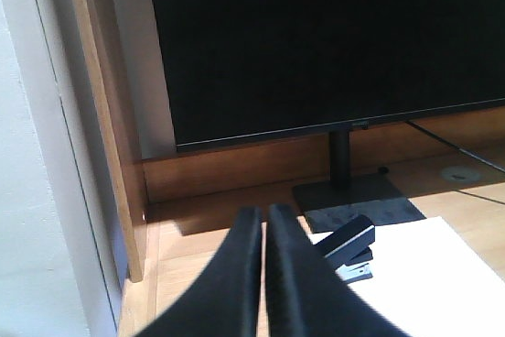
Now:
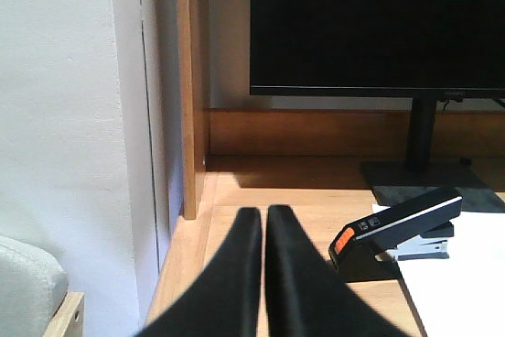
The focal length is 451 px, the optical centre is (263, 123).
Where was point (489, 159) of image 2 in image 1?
[403, 165]
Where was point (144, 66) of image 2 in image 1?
[68, 140]
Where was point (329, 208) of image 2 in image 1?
hidden
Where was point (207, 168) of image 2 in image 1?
[148, 221]
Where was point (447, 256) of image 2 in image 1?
[371, 276]
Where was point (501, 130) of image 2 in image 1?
[410, 136]
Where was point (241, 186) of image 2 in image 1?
[182, 234]
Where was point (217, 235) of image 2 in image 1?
[165, 295]
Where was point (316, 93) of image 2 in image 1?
[240, 140]
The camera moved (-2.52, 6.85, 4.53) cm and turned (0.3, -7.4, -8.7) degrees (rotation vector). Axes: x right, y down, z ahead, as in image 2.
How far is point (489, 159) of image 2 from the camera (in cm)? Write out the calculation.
In image 1: (403, 165)
Lens distortion: small
With the camera's turn undone = (403, 165) rotated by (-0.3, 7.4, 8.7) degrees = (461, 196)
Disparity in y = 196 - 159 = 37 px
Pixels from centre = 196 - 123 = 73 px
Depth = (focal length * move down - pixels from centre * move ahead) / disparity = (451 * 6.85 - 73 * 4.53) / 37 = (3089.35 - 330.69) / 37 = 2758.66 / 37 = 74.6 cm
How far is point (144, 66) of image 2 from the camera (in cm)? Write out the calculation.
In image 1: (68, 140)
Lens distortion: small
With the camera's turn undone = (68, 140) rotated by (-0.3, 7.4, 8.7) degrees = (133, 117)
Disparity in y = 117 - 66 = 51 px
Pixels from centre = 117 - 123 = -6 px
Depth = (focal length * move down - pixels from centre * move ahead) / disparity = (451 * 6.85 - (-6) * 4.53) / 51 = (3089.35 - (-27.18)) / 51 = 3116.53 / 51 = 61.1 cm
